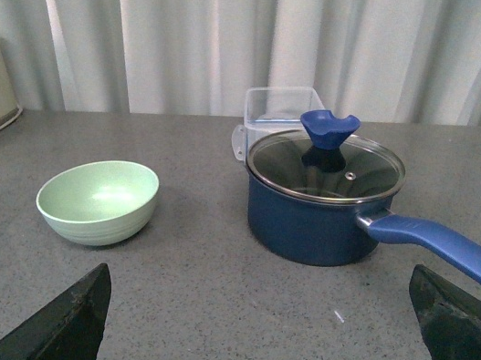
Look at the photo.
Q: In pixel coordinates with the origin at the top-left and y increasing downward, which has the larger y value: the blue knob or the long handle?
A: The long handle
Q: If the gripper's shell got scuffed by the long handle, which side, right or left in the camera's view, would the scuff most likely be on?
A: Right
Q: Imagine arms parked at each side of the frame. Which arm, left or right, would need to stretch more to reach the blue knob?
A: Left
